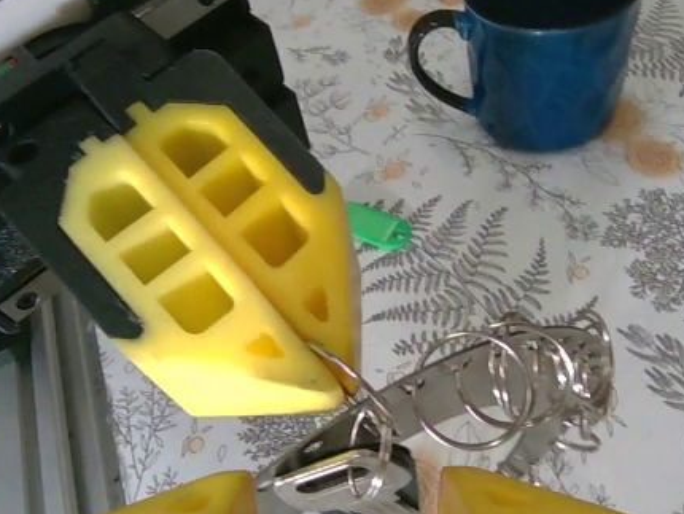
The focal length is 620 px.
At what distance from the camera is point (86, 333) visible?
34.7 centimetres

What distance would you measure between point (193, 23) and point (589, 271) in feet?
0.76

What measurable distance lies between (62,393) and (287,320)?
262 millimetres

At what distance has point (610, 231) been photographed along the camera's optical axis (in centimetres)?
31.8

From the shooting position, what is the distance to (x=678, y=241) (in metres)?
0.31

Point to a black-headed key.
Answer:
(360, 482)

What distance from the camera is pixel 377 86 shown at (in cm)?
42.9

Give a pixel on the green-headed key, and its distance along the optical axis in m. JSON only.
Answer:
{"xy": [379, 226], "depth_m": 0.344}

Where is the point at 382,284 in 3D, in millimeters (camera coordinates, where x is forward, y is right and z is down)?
(326, 21, 14)

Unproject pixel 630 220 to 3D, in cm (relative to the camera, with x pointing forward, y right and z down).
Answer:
(32.0, 14.9, -1.9)

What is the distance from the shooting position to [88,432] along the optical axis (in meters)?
0.31

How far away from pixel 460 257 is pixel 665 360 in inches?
4.23

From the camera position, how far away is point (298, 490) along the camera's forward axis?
132 millimetres

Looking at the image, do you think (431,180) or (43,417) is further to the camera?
(431,180)

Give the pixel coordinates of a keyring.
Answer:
(422,398)

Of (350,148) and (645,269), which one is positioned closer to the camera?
(645,269)

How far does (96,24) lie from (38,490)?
24.3 cm

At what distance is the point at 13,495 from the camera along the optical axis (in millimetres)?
292

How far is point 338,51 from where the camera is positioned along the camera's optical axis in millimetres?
465

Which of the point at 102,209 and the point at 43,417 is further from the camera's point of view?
the point at 43,417
